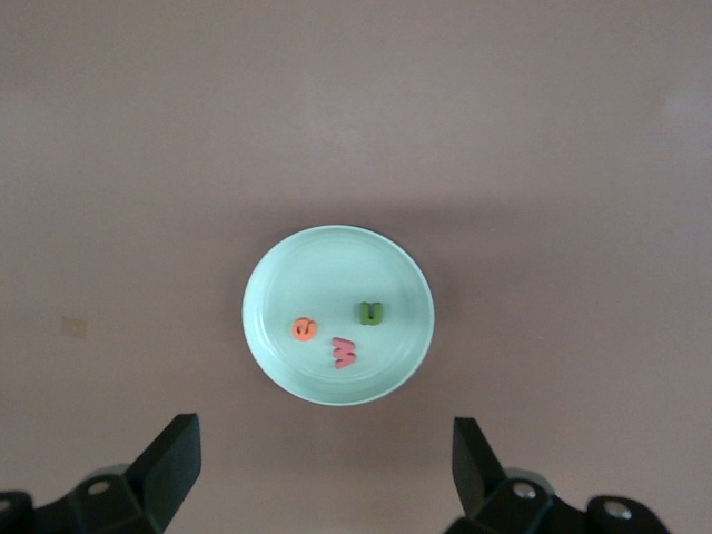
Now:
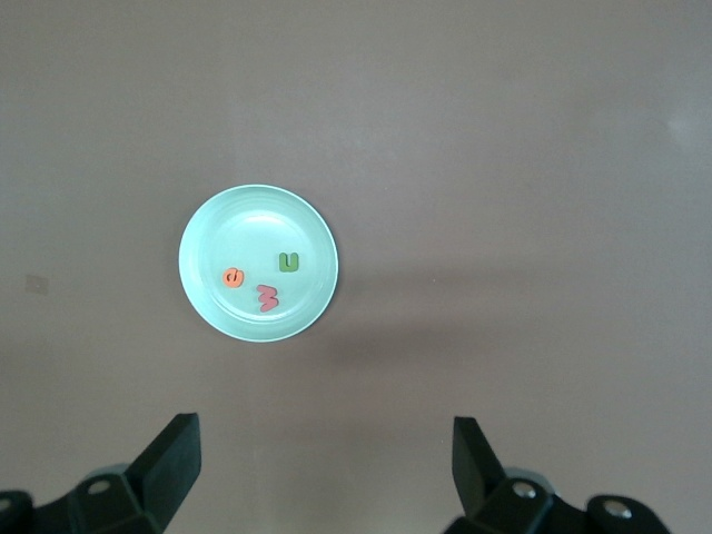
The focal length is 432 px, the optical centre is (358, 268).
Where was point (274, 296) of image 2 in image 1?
[352, 352]
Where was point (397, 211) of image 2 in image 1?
[505, 256]
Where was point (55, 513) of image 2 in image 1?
on the gripper
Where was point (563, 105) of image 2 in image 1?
out of view
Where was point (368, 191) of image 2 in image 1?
[471, 232]
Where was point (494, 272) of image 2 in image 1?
[616, 329]
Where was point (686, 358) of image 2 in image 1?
out of view
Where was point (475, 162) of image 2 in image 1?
[606, 199]
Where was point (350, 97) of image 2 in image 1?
[456, 115]
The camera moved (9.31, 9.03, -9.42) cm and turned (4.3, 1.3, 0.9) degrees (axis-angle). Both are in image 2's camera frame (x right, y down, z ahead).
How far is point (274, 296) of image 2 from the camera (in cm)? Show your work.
In image 1: (352, 352)
Lens distortion: small
With the camera's turn undone = (352, 352) rotated by (-4.3, -1.3, -0.9) degrees = (344, 386)
Parallax in y = 386 - 296 = 90 px
Pixels from centre = 386 - 268 = 118 px
Depth = (focal length * move down - pixels from centre * move ahead) / parallax = (432 * 9.03 - 118 * (-9.42)) / 90 = (3900.96 - (-1111.56)) / 90 = 5012.52 / 90 = 55.7 cm
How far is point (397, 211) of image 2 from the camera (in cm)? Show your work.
In image 1: (505, 256)
Lens distortion: small
With the camera's turn undone = (505, 256) rotated by (-4.3, -1.3, -0.9) degrees = (494, 286)
Parallax in x = 494 - 397 = 97 px
Pixels from centre = 494 - 358 = 136 px
Depth = (focal length * move right - pixels from centre * move ahead) / parallax = (432 * 9.31 - 136 * (-9.42)) / 97 = (4021.92 - (-1281.12)) / 97 = 5303.04 / 97 = 54.7 cm
